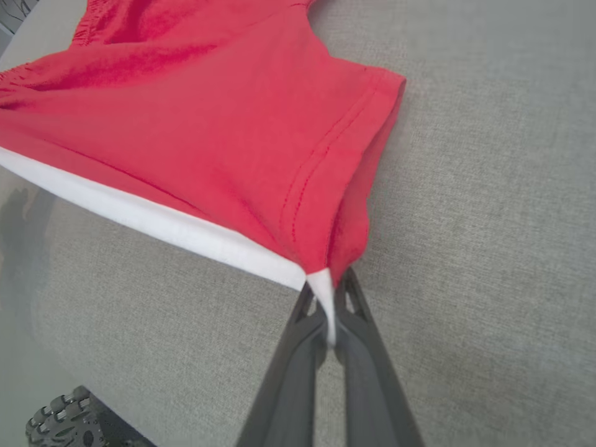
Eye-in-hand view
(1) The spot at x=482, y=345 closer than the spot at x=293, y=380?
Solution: no
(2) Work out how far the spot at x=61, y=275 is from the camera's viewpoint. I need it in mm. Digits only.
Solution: 242
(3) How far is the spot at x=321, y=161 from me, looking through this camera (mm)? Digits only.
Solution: 138
